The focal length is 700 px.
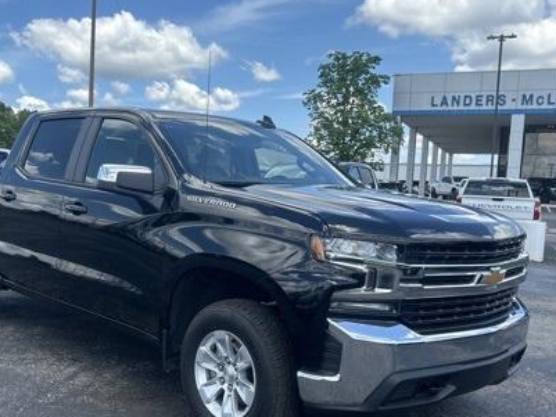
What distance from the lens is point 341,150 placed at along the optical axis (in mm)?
32540

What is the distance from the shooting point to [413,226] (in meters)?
3.64

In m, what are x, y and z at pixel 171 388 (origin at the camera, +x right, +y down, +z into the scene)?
(-0.75, 1.27, 4.84)

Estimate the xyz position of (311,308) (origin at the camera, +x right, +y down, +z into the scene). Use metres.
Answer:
(0.17, 0.50, 3.50)

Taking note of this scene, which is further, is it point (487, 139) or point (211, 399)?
point (487, 139)

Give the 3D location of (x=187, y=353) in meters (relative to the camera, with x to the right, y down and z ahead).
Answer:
(-0.53, 0.85, 4.04)

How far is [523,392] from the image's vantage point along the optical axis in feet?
17.3

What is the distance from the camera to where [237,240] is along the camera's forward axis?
3.80 m

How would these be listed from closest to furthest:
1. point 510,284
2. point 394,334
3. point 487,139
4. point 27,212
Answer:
point 394,334, point 510,284, point 27,212, point 487,139

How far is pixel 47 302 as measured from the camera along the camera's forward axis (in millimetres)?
5399

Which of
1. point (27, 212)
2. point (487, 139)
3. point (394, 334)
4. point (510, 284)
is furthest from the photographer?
point (487, 139)

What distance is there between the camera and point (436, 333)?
3692 mm

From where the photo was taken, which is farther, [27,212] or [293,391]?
[27,212]

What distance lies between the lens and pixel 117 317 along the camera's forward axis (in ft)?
15.1

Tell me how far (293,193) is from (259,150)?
103 centimetres

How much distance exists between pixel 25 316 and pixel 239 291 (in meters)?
3.52

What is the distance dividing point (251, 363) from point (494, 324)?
1.42 m

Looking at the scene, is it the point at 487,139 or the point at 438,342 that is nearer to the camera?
the point at 438,342

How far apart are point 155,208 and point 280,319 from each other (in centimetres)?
111

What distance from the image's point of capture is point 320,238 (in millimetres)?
3544

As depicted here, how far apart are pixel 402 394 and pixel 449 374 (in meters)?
0.32

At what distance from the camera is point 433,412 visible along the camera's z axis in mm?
4749

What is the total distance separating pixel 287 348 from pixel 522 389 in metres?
2.52
